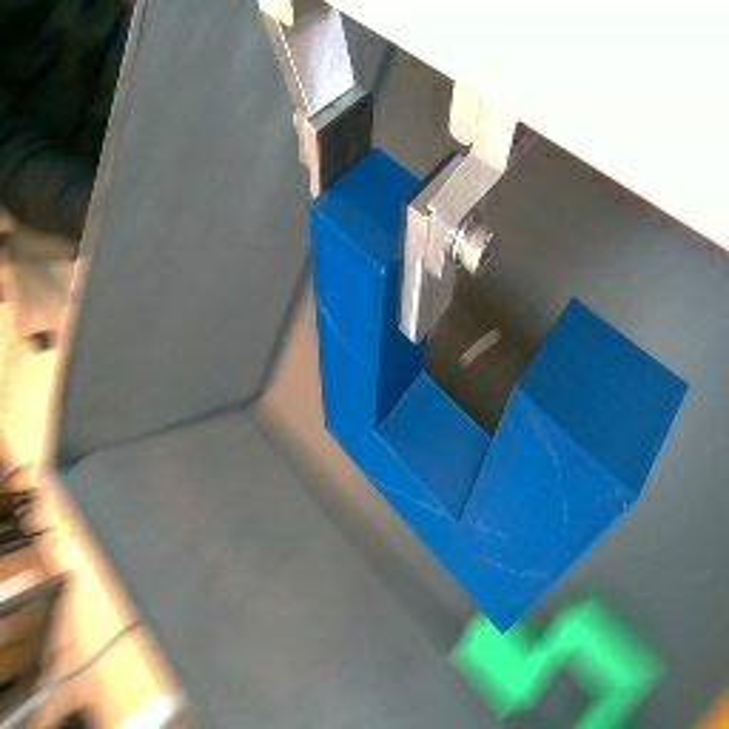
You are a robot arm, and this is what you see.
- Estimate the distance between the camera and the spot at pixel [448, 212].
- 107 millimetres
- Which of these two is further from the camera: the spot at pixel [183, 232], the spot at pixel [400, 345]?
- the spot at pixel [183, 232]
- How much further from the lens than the spot at pixel [360, 192] is the spot at pixel [291, 286]?
- 367 millimetres
- Report the depth value at the spot at pixel [465, 206].
- 107 millimetres
- What's the depth of the spot at pixel [388, 599] in this frame?
- 468 millimetres
- How long would a straight line from the spot at pixel [400, 345] to the spot at pixel [448, 212] be?
- 53 millimetres
